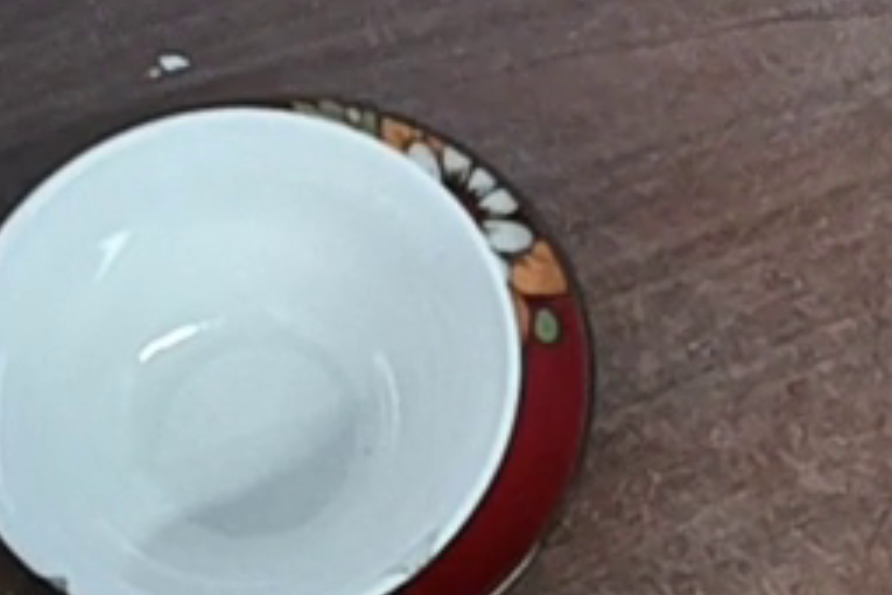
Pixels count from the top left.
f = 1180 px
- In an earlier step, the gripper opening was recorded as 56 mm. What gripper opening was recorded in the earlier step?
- 56 mm
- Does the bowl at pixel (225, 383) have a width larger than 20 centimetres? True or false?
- False
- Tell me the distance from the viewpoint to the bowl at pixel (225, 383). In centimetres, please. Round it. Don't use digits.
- Twenty-eight centimetres
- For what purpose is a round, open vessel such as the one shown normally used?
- Holding food or drink
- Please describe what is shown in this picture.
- A round vessel with a white interior and a red exterior decorated with a floral pattern rests on a brown, wood-like surface, with small white fragments nearby.
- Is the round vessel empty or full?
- Empty
